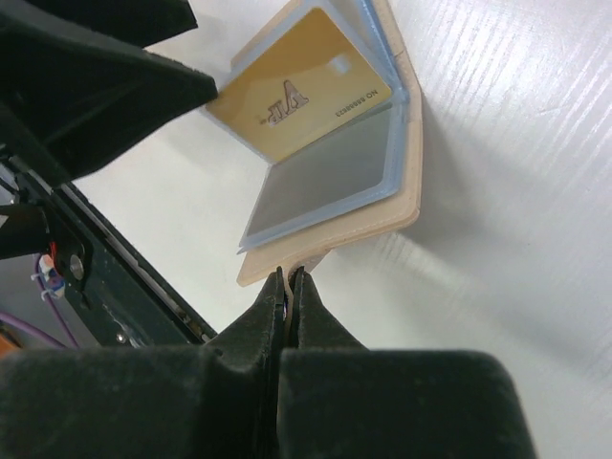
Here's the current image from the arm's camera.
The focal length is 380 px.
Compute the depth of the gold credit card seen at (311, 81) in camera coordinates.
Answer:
181 mm.
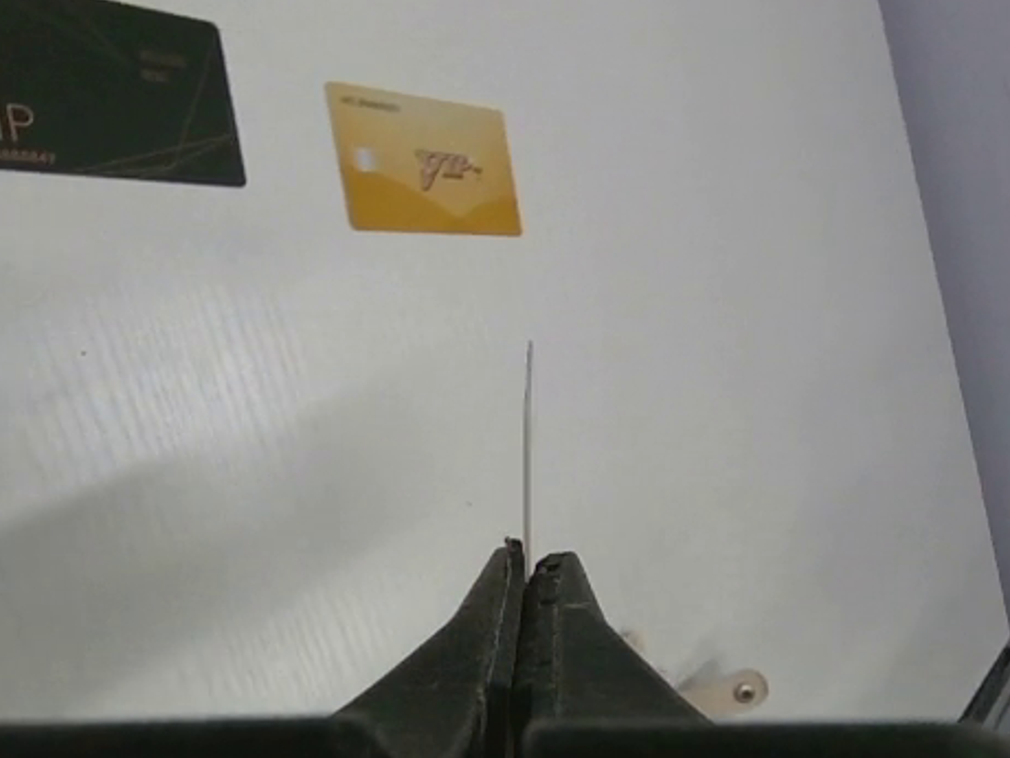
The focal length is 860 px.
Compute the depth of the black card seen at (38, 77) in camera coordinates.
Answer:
236 mm.
